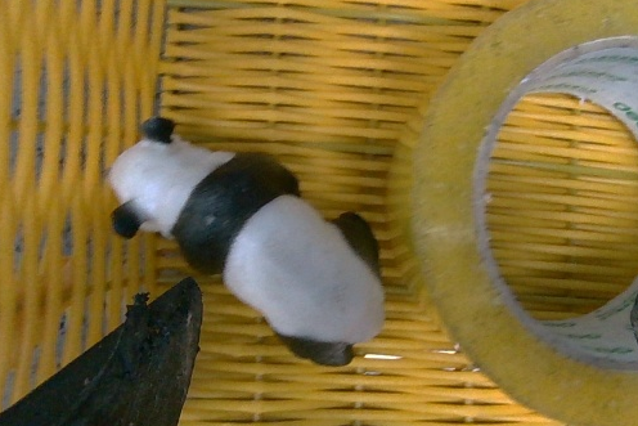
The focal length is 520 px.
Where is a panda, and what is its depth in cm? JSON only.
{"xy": [238, 218], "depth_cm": 11.7}
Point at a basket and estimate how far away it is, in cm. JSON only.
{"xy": [297, 31], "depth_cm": 16.4}
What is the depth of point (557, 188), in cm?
17.4
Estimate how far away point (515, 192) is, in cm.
17.1
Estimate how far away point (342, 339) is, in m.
0.128
